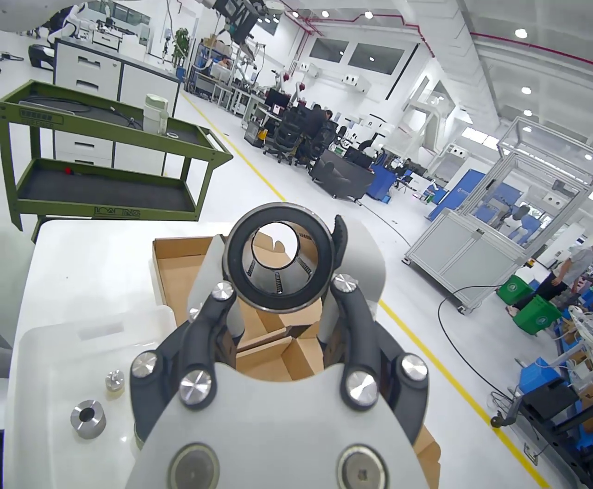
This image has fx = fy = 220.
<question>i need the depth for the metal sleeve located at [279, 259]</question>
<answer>Approximately 30.8 in</answer>
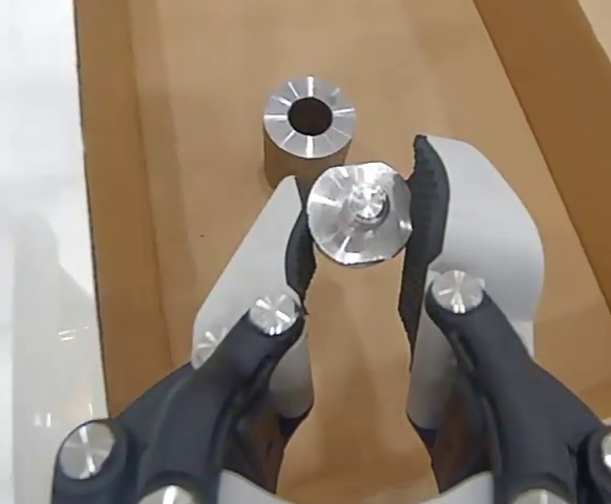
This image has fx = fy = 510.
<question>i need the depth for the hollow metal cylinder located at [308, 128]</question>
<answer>Approximately 8.3 in</answer>
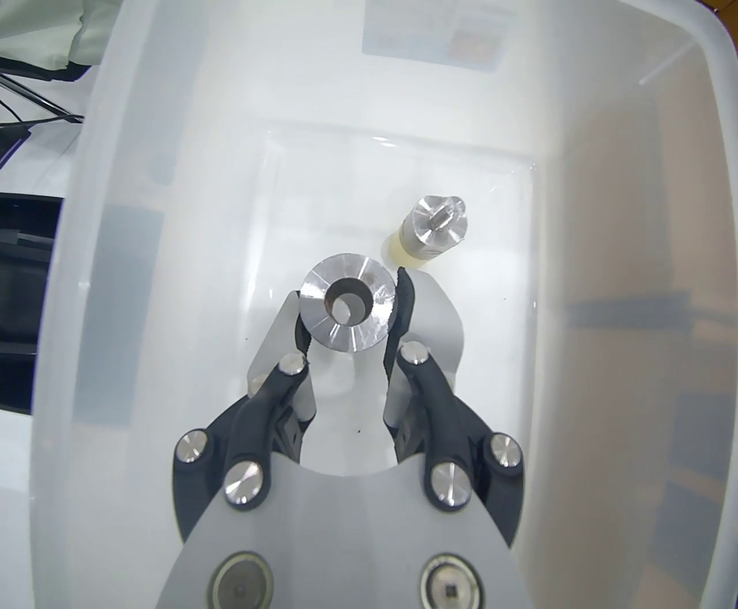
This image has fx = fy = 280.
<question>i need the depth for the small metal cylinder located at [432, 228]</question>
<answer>Approximately 4.5 in</answer>
